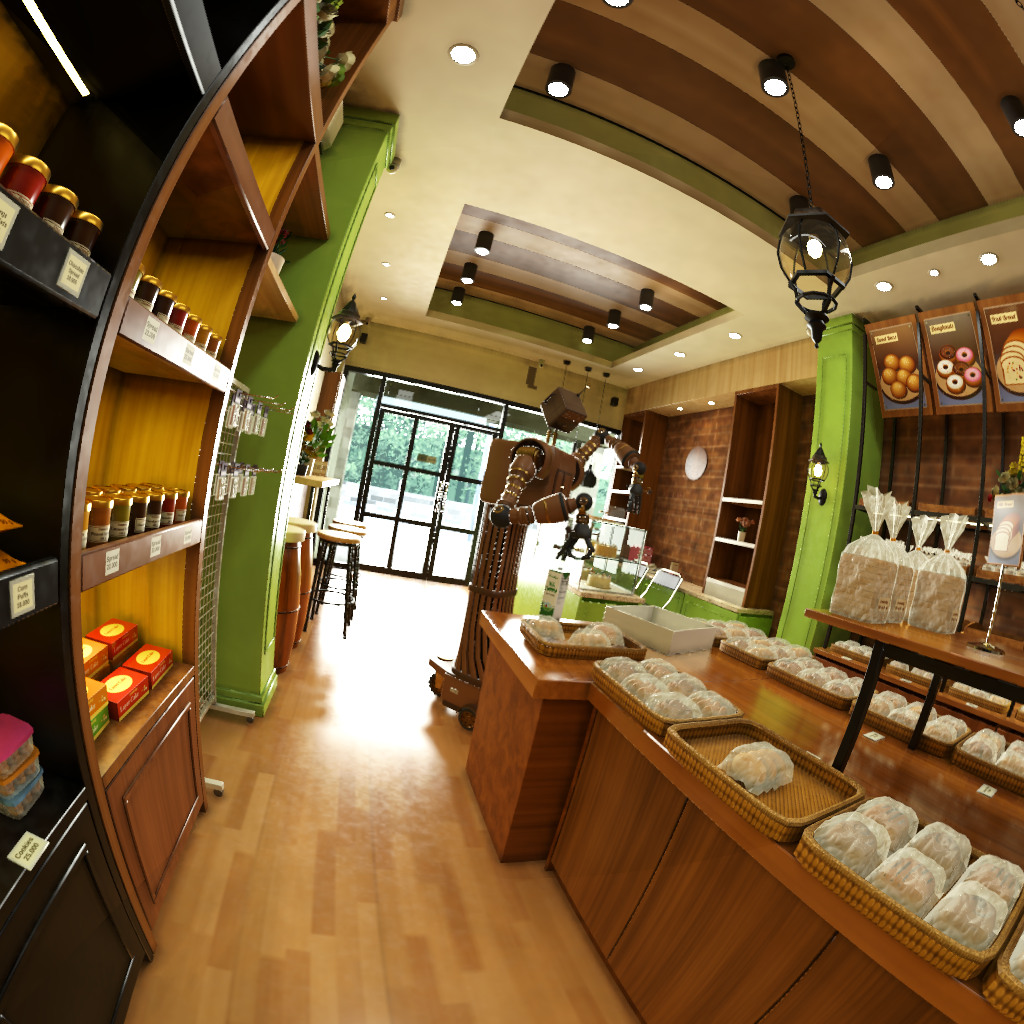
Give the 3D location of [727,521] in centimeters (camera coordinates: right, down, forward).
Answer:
(206.8, 9.1, 416.0)

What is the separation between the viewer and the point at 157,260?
3.078 ft

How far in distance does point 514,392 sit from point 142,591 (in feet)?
17.299

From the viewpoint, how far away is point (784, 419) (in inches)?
141.26

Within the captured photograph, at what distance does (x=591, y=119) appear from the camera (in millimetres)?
2060

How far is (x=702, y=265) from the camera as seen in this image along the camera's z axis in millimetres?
2732

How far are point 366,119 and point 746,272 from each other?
8.365ft

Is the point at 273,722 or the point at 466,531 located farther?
the point at 466,531

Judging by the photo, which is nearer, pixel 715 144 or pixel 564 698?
pixel 564 698

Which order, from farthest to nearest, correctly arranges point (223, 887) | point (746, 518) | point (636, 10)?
1. point (746, 518)
2. point (636, 10)
3. point (223, 887)

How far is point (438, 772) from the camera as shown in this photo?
1786 mm

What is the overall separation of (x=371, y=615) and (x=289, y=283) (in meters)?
2.865

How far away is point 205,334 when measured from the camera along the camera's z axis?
89.7cm

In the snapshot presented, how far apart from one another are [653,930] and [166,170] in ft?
5.726

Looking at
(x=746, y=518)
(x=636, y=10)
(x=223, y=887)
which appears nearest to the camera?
(x=223, y=887)

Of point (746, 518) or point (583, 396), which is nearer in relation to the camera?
point (746, 518)

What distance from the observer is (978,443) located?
196.6 centimetres

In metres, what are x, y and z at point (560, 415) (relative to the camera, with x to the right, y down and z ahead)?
(0.235, -0.467, 2.220)

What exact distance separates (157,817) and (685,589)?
4.305 meters

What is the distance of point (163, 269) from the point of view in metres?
0.955

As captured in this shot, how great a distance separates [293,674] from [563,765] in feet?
5.815

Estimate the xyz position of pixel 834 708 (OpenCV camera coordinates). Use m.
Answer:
(1.051, 0.641, 1.176)

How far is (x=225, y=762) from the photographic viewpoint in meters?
1.404
